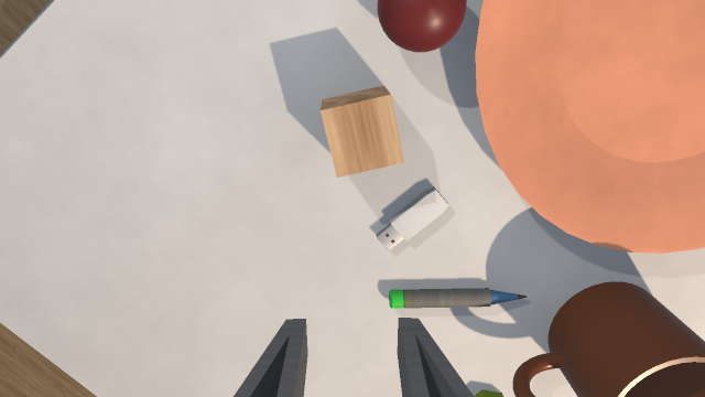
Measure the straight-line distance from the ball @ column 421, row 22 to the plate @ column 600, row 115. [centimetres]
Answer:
12.6 centimetres
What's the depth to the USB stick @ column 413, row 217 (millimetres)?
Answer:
296 millimetres
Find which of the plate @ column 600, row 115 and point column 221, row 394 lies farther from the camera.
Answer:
Point column 221, row 394
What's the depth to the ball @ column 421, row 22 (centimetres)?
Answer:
22.8 centimetres
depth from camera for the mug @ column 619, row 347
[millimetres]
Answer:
275 millimetres
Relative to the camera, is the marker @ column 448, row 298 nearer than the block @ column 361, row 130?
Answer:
No
